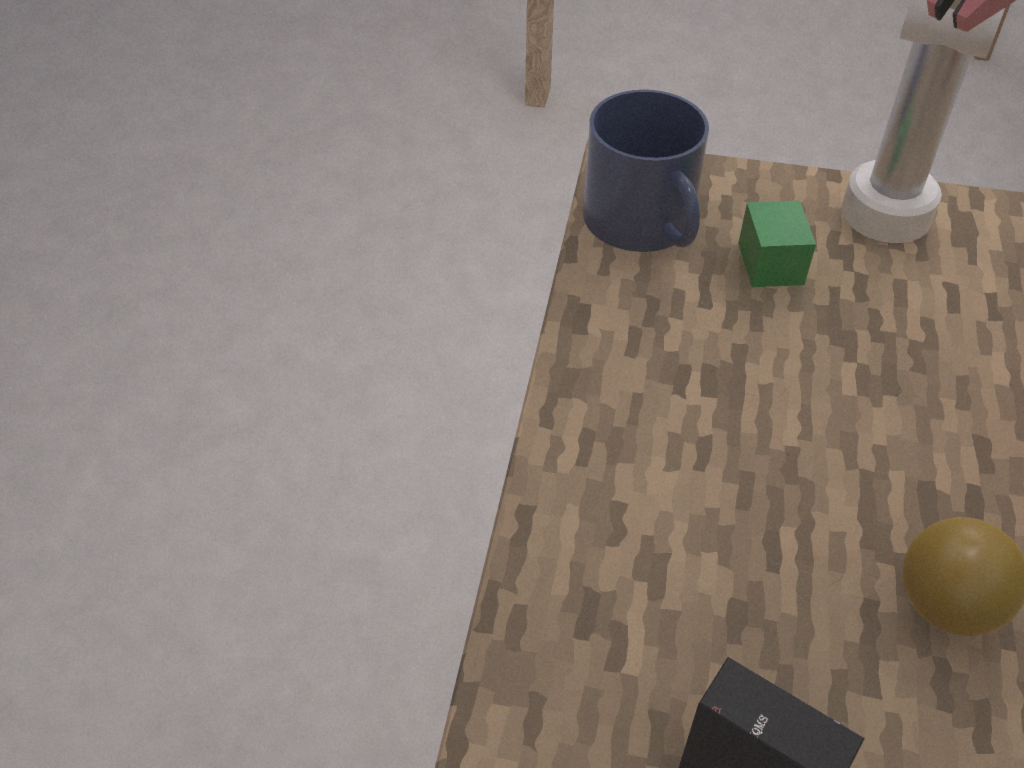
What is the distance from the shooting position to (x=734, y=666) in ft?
1.73

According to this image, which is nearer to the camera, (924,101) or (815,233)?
(924,101)

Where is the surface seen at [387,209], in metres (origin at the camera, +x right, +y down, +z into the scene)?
(-0.233, -0.326, 2.042)

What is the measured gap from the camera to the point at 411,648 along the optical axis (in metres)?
1.45

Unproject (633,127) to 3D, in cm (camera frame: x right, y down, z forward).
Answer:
(9.7, -20.4, 86.9)

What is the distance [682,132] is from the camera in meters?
0.86

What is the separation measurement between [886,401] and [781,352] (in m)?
0.08

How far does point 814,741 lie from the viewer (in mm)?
504

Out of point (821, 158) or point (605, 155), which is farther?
point (821, 158)

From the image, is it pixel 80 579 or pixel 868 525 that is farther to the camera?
pixel 80 579

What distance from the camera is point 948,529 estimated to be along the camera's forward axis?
613 millimetres

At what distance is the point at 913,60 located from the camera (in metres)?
0.77

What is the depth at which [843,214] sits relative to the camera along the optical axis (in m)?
0.88

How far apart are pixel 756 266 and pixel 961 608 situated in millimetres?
308

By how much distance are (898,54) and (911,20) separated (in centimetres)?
183.0

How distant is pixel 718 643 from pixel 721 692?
114mm

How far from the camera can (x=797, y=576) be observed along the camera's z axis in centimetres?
66.2
